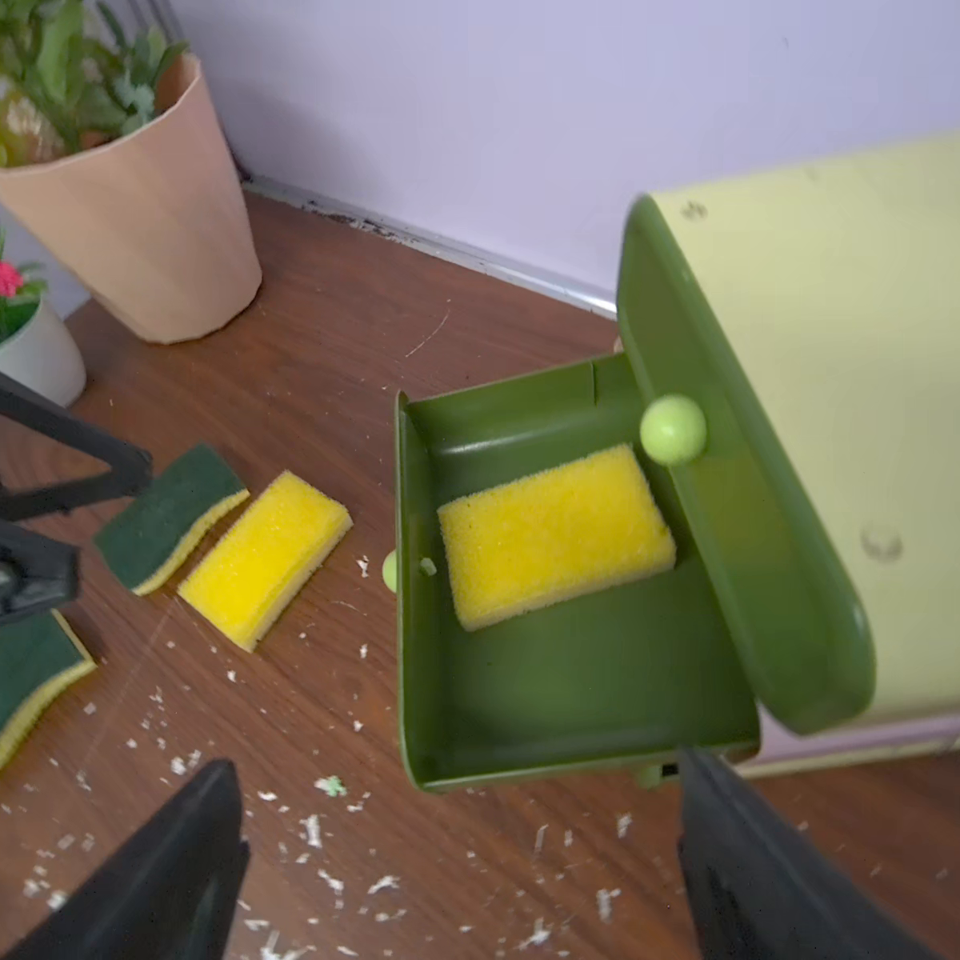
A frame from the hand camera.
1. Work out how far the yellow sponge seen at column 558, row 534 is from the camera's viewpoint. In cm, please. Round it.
Approximately 30cm.
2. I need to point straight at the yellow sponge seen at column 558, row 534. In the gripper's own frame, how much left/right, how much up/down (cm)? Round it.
The alignment correction needed for the yellow sponge seen at column 558, row 534 in the tool frame is 7cm right and 7cm down.
